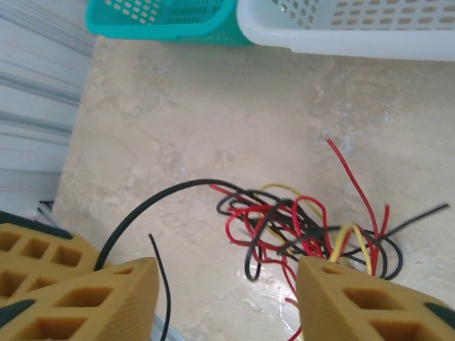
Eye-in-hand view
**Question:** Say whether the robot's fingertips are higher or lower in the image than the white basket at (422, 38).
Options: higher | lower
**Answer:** lower

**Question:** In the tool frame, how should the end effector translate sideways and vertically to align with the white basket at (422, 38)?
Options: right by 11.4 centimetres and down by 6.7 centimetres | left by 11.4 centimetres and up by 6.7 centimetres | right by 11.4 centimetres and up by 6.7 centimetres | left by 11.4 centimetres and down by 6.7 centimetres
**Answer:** right by 11.4 centimetres and up by 6.7 centimetres

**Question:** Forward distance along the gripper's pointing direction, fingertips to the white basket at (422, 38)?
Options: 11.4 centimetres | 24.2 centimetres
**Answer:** 11.4 centimetres

